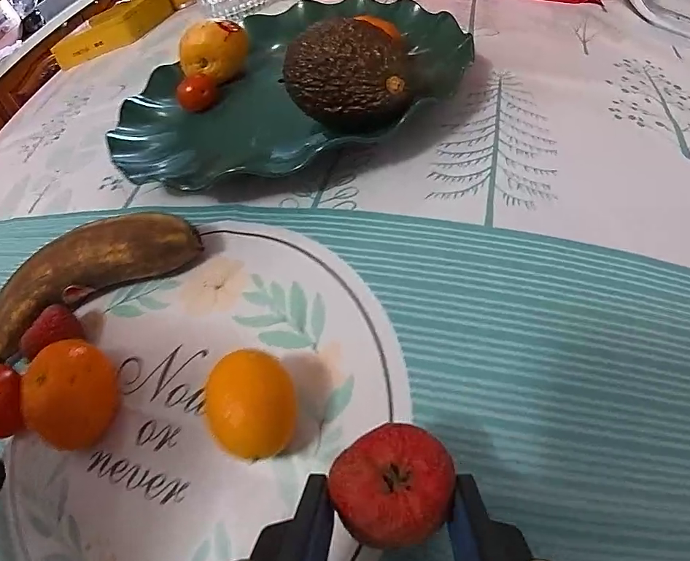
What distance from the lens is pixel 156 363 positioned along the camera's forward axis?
17.7 centimetres

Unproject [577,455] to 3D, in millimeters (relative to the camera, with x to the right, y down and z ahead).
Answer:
(76, 55, 123)

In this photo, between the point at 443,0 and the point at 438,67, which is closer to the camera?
the point at 438,67

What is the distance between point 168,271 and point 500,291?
0.146 metres

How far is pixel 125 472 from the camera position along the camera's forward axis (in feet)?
0.497

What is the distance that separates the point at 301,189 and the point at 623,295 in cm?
15.6

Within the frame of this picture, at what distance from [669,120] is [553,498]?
0.806 feet

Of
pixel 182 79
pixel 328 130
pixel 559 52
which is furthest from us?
pixel 182 79

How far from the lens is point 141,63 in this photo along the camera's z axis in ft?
1.385

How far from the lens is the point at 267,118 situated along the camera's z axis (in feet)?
0.848

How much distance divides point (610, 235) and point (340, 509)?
159 millimetres

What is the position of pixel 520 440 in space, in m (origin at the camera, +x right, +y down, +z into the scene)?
(0.057, 0.051, 0.130)

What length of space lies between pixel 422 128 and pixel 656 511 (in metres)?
0.212

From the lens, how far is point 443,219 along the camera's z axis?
7.55 inches

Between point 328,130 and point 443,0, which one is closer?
point 328,130

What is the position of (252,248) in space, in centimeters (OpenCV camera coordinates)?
(-4.2, -1.6, 20.3)

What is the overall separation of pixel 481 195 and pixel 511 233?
0.087ft

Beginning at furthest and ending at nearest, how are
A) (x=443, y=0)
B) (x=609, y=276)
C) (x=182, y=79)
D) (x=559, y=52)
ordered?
1. (x=443, y=0)
2. (x=182, y=79)
3. (x=559, y=52)
4. (x=609, y=276)

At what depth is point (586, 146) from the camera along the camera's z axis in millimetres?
208

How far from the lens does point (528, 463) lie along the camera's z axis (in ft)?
0.412

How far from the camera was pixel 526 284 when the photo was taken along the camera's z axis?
16.5cm

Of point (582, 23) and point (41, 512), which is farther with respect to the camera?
point (582, 23)

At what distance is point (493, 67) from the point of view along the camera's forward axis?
0.878ft
